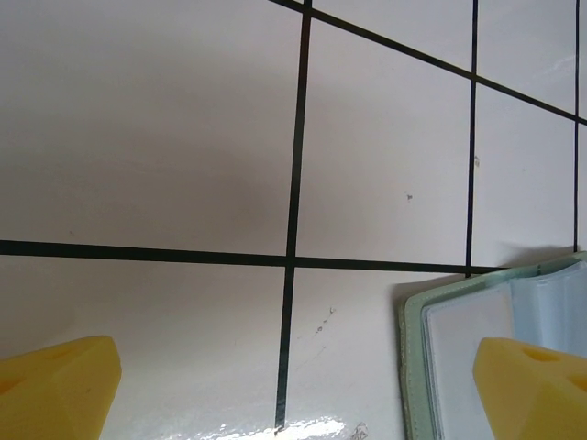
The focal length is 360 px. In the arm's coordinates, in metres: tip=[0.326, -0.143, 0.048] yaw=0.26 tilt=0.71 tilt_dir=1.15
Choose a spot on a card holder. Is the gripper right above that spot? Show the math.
Card holder: at (411, 367)
Where the gripper would land: (244, 326)
Offset right in the image ≈ 0.074 m
Offset up in the image ≈ -0.025 m
Image right, in the arm's axes = (cos(yaw), sin(yaw)) = (cos(0.26), sin(0.26)) = (0.966, 0.257)
Image up, in the arm's axes = (-sin(yaw), cos(yaw)) = (-0.257, 0.966)
Move = offset right × image right + offset up × image up = 0.074 × (0.966, 0.257) + (-0.025) × (-0.257, 0.966) = (0.078, -0.005) m
New position = tip + move = (0.326, -0.143) + (0.078, -0.005) = (0.404, -0.148) m
Length of the move = √(0.078² + (-0.005)²) = 0.078 m
Lined up (within 0.02 m)? 0.078 ≥ 0.02, so no
